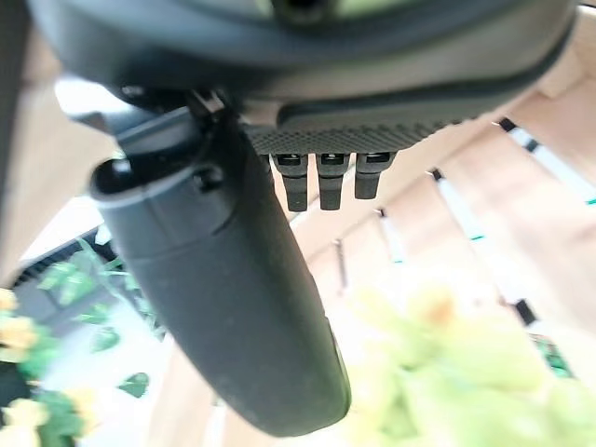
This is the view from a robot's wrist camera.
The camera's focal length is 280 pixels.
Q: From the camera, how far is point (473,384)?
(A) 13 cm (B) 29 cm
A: A
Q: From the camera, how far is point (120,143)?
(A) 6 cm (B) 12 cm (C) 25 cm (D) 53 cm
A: A
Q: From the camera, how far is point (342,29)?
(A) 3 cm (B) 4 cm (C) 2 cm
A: B
